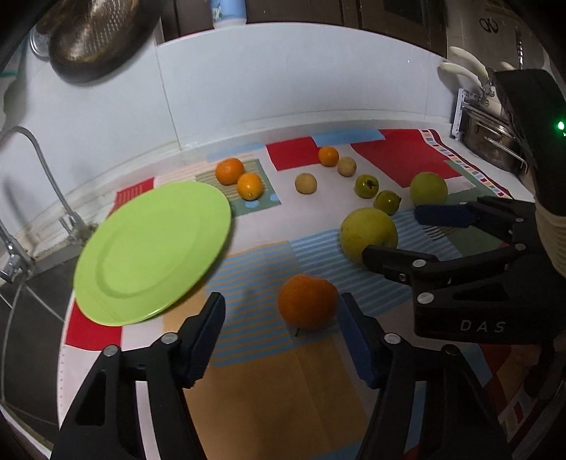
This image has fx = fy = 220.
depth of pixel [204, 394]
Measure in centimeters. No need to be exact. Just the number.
11
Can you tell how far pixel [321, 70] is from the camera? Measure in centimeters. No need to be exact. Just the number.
30
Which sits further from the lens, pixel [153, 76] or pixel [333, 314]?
pixel [153, 76]
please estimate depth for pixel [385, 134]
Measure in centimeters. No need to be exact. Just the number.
38
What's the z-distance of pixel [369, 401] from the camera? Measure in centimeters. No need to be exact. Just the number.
10
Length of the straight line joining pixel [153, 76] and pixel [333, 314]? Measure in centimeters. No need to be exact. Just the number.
41
